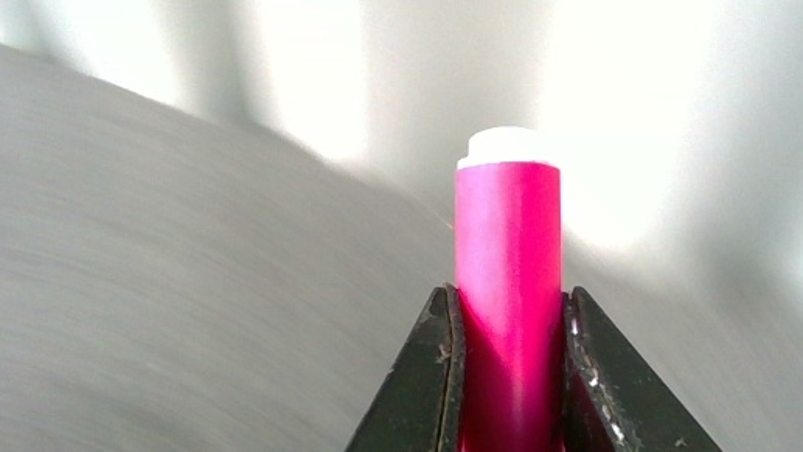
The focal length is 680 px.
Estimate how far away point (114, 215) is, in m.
0.382
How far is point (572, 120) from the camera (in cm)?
32.4
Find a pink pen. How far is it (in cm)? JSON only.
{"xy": [508, 179], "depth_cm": 9.3}
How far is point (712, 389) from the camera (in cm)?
30.0
